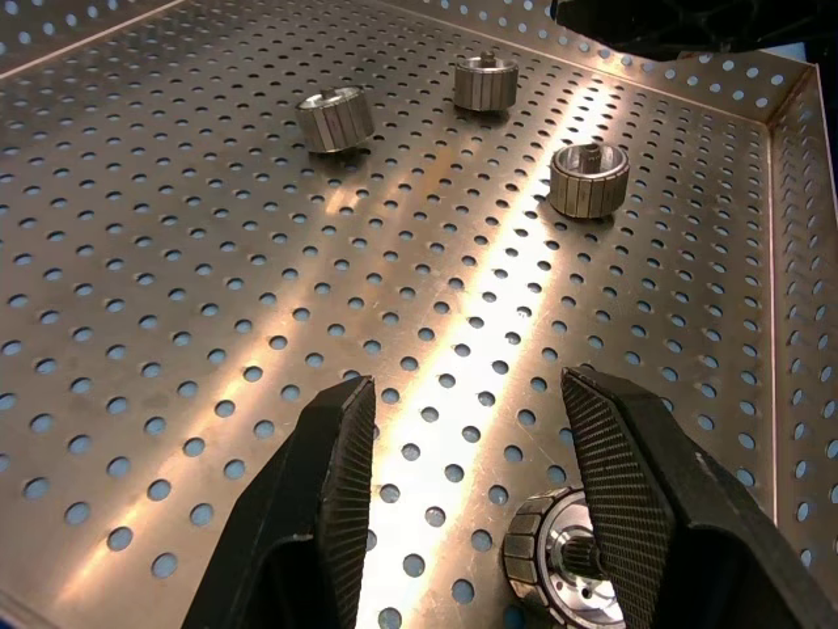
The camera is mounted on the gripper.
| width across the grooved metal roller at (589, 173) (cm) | 3.7 |
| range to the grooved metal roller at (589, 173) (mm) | 249 |
